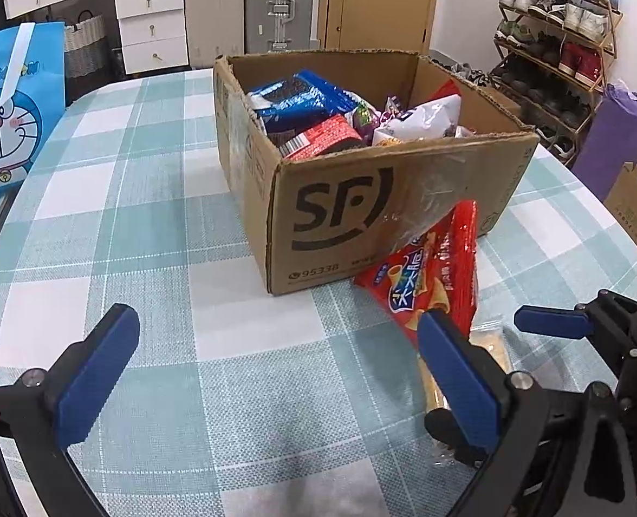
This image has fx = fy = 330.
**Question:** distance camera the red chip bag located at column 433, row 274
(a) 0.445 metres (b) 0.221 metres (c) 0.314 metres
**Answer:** (b) 0.221 metres

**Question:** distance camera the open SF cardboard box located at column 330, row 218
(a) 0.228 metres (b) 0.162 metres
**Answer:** (a) 0.228 metres

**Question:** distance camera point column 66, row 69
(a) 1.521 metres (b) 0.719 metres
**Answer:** (a) 1.521 metres

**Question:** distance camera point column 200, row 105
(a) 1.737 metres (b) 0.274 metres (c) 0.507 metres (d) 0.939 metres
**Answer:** (c) 0.507 metres

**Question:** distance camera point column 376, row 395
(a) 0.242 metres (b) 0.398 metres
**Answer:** (a) 0.242 metres

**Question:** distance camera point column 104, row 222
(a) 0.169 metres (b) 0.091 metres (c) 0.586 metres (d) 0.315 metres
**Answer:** (d) 0.315 metres

